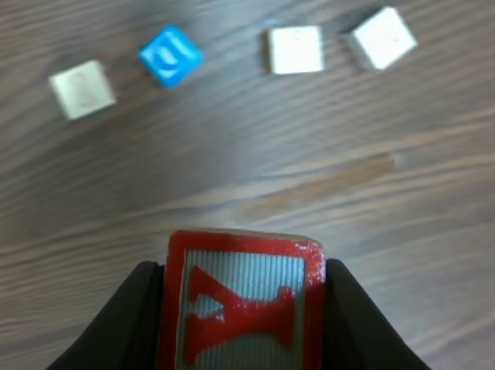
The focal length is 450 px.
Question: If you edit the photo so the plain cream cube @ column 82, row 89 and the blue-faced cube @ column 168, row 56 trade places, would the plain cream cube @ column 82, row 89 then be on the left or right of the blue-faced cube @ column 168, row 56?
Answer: Right

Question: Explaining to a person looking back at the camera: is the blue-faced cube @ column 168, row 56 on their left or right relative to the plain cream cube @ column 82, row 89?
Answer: Left

